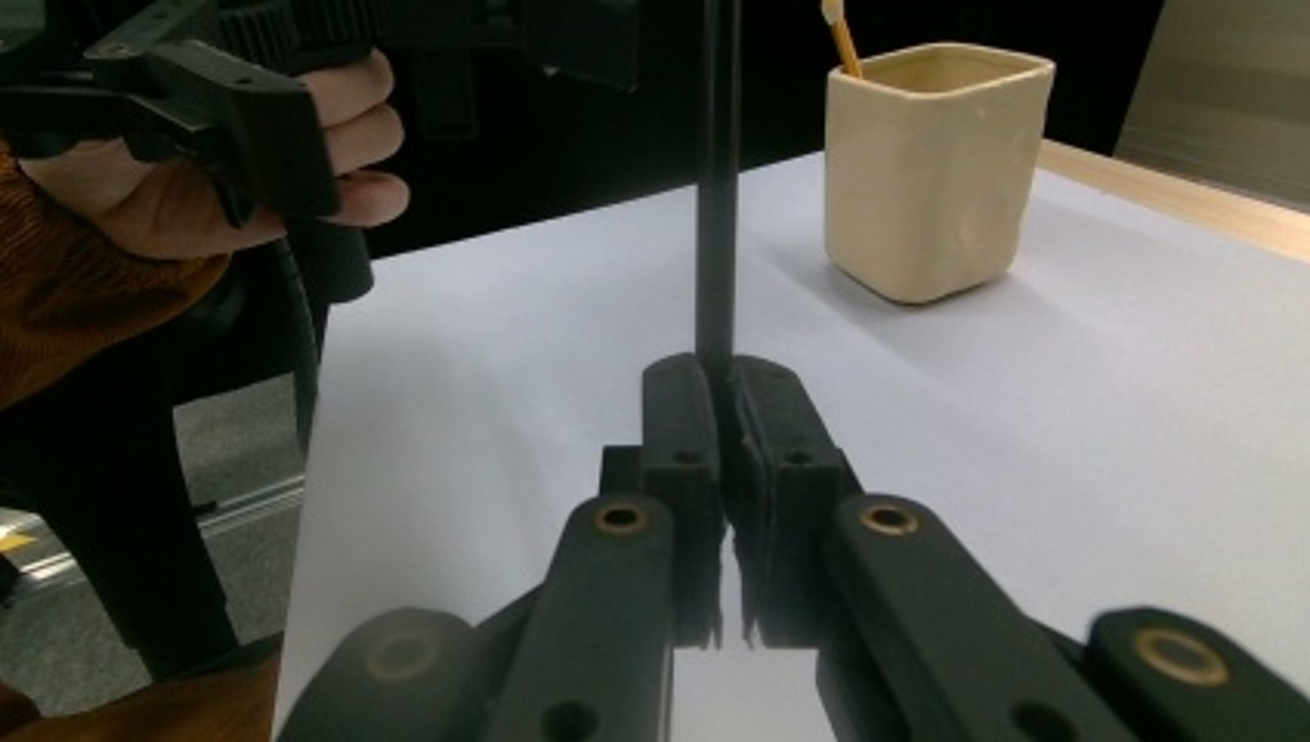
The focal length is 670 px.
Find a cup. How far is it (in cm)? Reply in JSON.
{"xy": [934, 171], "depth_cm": 30.4}
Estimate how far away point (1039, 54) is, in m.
1.033
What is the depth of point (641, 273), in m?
0.426
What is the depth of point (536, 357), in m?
0.365
